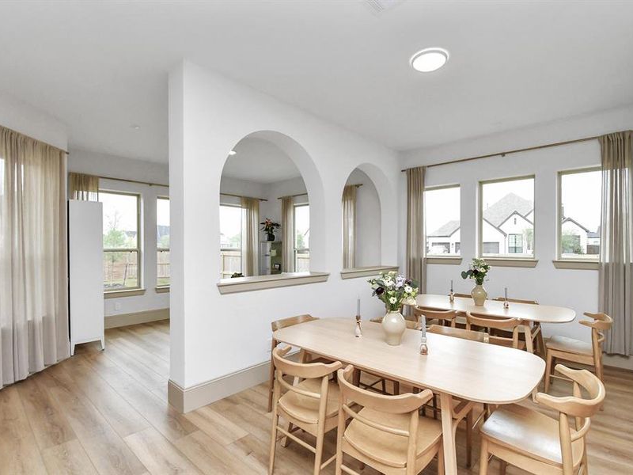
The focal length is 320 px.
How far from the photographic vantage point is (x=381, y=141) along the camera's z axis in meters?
5.04

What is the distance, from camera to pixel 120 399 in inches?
123

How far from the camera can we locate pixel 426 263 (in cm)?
527

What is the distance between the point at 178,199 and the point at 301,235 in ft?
15.5

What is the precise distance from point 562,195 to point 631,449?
3.03 meters

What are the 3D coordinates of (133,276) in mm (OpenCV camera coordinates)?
(-3417, 732, 6196)

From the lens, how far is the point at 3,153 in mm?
3475

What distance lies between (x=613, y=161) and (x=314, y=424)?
4427mm

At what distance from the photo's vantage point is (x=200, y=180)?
9.68 ft

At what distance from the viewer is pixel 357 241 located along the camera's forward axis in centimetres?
635

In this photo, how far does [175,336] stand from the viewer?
116 inches

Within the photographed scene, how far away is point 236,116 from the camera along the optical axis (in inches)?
127

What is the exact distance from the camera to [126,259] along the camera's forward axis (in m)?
6.10

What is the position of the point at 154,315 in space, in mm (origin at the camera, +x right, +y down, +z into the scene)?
(-3091, 1494, 6333)

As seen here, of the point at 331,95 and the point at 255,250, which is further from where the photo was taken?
the point at 255,250

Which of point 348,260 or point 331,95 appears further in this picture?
point 348,260

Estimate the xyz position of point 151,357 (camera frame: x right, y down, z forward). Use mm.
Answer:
(-2139, 1559, 4299)

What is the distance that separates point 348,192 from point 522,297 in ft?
11.1

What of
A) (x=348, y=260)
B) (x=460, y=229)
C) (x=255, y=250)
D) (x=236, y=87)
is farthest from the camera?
(x=255, y=250)

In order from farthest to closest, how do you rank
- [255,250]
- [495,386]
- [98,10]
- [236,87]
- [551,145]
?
[255,250]
[551,145]
[236,87]
[98,10]
[495,386]

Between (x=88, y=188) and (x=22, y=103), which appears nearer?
(x=22, y=103)

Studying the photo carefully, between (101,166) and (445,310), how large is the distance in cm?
597

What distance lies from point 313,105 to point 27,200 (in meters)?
3.41
